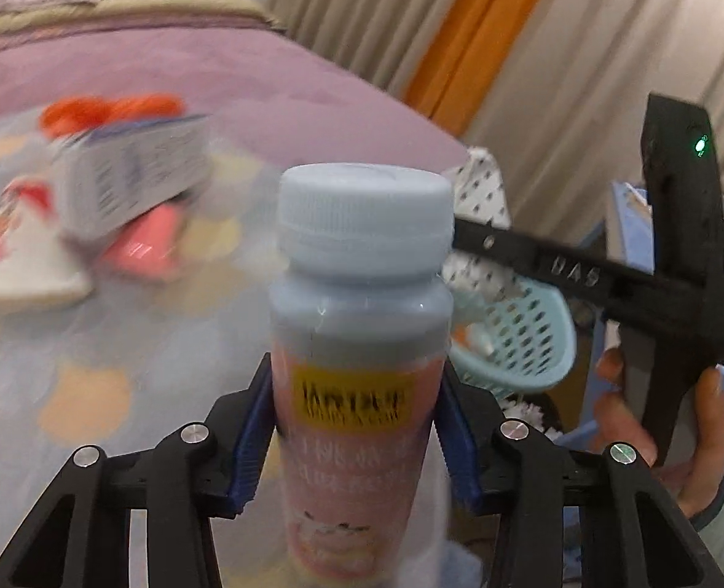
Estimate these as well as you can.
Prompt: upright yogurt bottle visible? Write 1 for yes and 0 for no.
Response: 1

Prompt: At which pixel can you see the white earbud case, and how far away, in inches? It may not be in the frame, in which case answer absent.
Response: absent

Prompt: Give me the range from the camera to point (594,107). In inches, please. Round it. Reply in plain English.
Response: 53 in.

